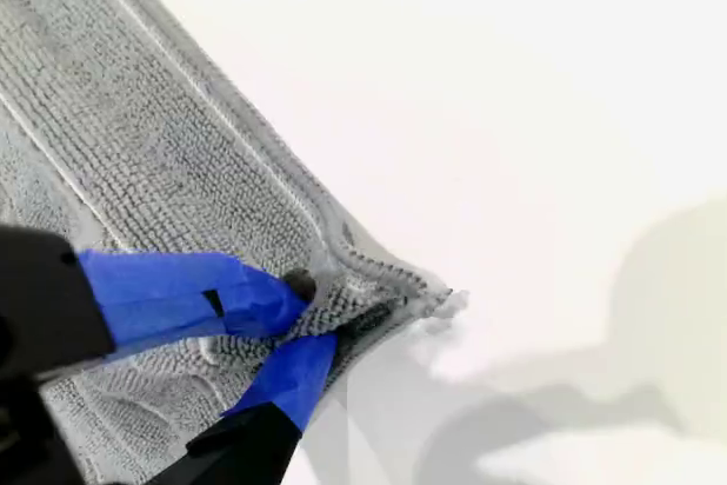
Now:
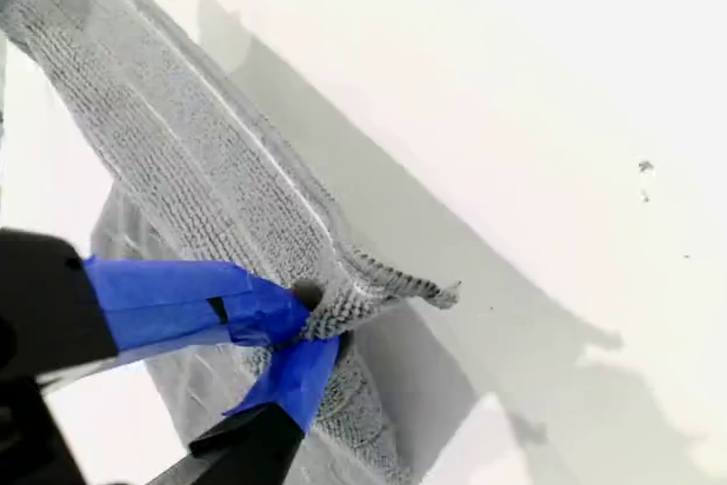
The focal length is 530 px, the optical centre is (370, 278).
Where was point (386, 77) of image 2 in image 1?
out of view
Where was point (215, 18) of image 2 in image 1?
out of view
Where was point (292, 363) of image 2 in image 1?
on the gripper
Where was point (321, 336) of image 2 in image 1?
moved
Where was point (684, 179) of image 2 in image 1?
out of view
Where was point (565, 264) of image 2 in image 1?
out of view
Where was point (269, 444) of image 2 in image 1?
on the gripper
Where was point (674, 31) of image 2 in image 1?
out of view
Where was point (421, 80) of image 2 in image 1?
out of view
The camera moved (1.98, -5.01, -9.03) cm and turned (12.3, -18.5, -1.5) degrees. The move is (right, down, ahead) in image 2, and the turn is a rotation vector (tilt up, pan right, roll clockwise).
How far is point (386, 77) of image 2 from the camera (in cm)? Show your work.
Same point in image 1: out of view, so can't triangulate
Depth ≈ 21.1 cm
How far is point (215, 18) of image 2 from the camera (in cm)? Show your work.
Same point in image 1: out of view, so can't triangulate
Depth ≈ 28.3 cm
